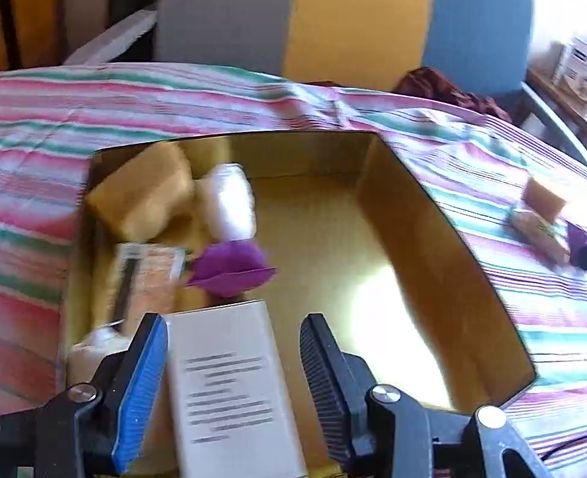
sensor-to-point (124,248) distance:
0.248 metres
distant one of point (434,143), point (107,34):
point (107,34)
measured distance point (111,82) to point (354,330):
0.466 metres
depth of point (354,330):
0.264 metres
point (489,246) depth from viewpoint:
0.359 metres
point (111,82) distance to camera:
0.457 metres
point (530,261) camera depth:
0.361 metres
